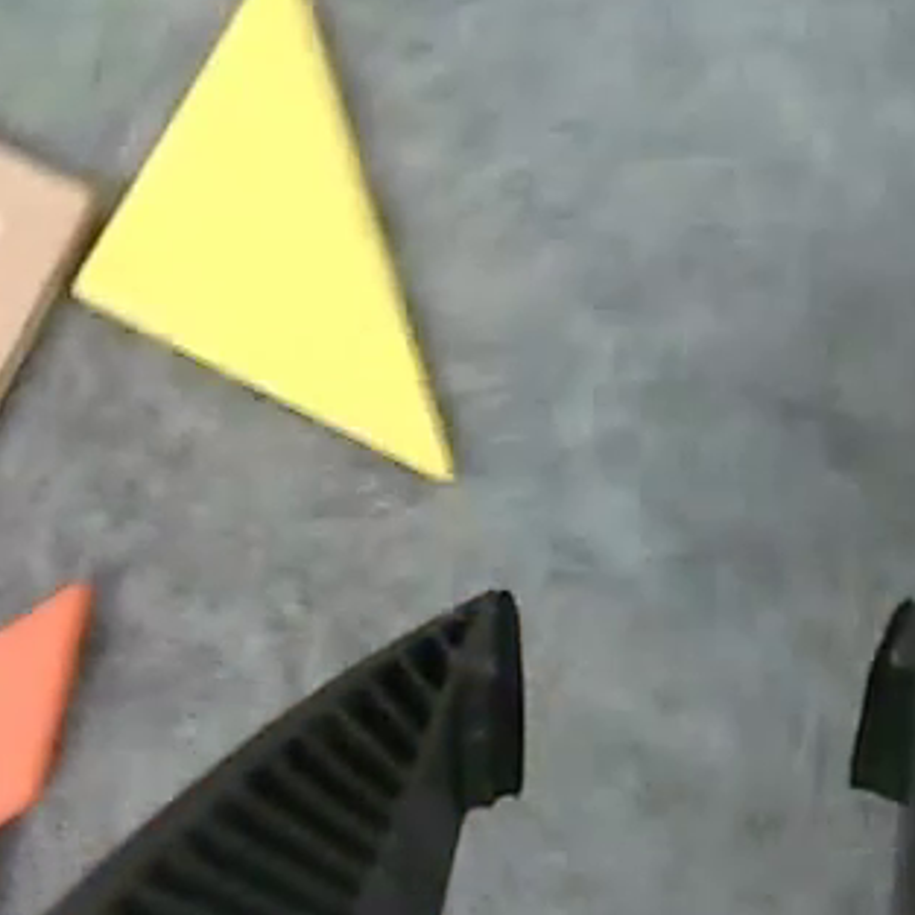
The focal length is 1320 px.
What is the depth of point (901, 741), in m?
0.11
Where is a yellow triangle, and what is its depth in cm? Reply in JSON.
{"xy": [238, 252], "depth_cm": 22.7}
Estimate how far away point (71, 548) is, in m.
0.23
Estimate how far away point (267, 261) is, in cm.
22.7
